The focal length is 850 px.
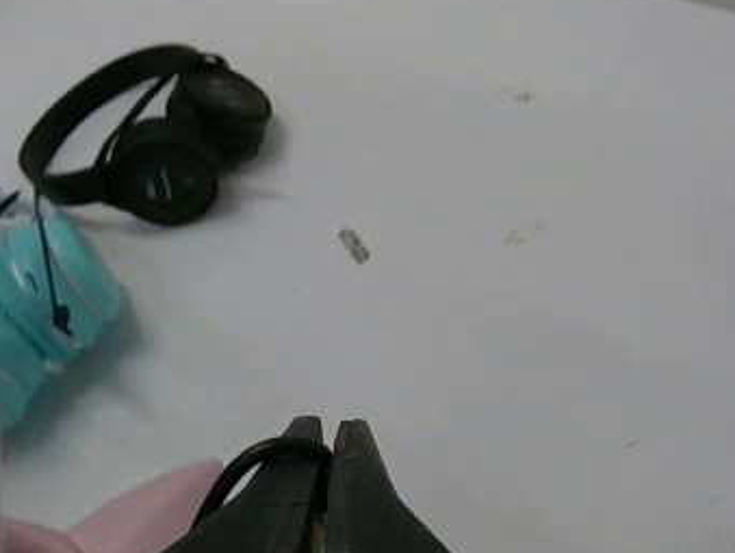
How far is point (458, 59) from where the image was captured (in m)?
0.63

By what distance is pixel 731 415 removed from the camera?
0.43 metres

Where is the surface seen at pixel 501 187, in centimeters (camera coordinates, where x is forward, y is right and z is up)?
(54.4, 8.5, 5.5)

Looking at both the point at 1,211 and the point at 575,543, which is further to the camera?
the point at 1,211

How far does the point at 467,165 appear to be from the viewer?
559 millimetres

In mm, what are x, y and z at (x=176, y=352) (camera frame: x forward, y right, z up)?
(498, -112, -45)

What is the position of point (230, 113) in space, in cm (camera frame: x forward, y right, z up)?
(55.9, -8.9, 10.5)

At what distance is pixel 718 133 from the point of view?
1.796 feet

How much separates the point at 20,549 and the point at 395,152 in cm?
39.3

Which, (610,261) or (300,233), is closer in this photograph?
(610,261)

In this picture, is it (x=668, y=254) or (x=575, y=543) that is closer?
(x=575, y=543)

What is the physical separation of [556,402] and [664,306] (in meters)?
0.09

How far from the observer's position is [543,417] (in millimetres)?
440

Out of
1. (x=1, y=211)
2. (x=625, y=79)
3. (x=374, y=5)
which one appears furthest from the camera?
(x=374, y=5)

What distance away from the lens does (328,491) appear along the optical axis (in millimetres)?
105

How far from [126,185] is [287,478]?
1.485 ft

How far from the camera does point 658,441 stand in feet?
1.39

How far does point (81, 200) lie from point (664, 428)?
378mm

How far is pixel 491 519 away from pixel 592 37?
37.2 centimetres

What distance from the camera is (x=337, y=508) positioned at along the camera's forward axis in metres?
0.10

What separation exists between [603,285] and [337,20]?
320 millimetres

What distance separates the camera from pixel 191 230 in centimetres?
55.7

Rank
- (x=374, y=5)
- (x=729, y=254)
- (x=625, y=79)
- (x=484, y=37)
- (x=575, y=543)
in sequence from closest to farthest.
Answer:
(x=575, y=543), (x=729, y=254), (x=625, y=79), (x=484, y=37), (x=374, y=5)
